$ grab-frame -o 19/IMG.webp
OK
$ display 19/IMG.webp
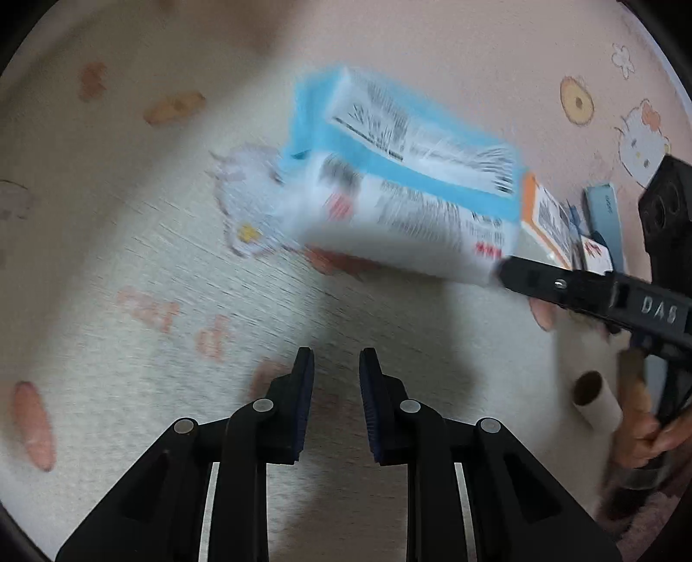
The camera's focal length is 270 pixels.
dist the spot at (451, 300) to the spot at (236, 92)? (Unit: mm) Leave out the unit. 262
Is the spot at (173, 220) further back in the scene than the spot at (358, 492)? yes
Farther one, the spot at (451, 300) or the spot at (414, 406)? spot at (451, 300)
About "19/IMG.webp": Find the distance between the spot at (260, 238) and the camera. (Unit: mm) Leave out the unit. 144
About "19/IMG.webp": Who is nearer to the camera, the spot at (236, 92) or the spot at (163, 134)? spot at (163, 134)
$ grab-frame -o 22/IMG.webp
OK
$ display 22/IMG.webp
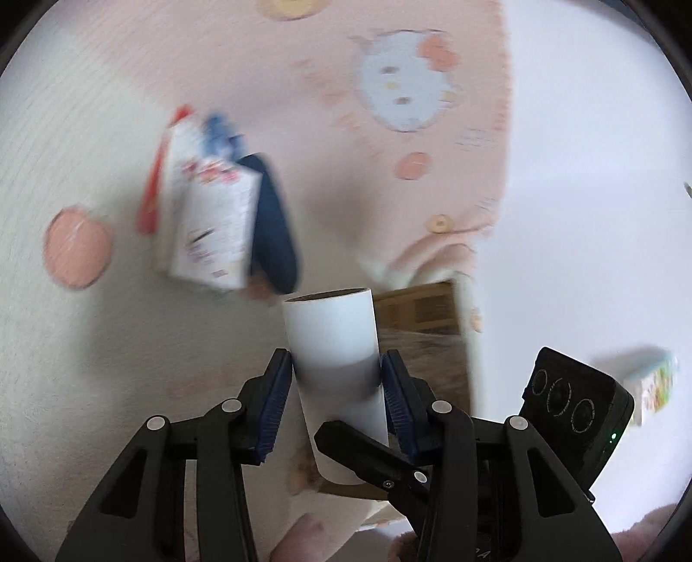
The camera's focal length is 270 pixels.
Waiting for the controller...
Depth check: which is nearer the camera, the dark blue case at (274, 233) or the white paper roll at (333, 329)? white paper roll
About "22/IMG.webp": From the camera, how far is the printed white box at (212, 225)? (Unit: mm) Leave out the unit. 166
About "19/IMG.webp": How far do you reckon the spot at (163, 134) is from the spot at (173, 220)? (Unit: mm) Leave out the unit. 97
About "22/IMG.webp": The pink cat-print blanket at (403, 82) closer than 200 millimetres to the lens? no
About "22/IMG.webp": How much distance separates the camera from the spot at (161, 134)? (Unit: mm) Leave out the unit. 152
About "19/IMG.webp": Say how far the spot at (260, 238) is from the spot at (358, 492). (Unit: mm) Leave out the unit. 151
